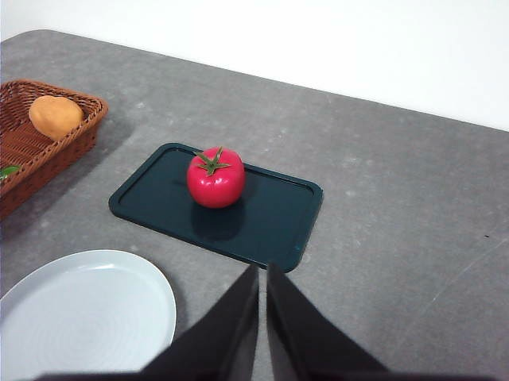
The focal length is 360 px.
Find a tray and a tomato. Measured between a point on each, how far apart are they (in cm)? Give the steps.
Tray: at (274, 218), depth ≈ 48.5 cm
Tomato: at (215, 177), depth ≈ 45.2 cm
Difference across the image ≈ 9.4 cm
Depth difference = 48.5 − 45.2 = 3.3 cm
Distance = √(difference across the image² + depth difference²) = √(9.4² + 3.3²) = 10.0 cm
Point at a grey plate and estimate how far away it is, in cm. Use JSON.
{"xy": [80, 313], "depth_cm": 37.7}
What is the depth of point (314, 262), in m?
0.444
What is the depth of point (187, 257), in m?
0.439
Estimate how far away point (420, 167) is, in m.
0.584
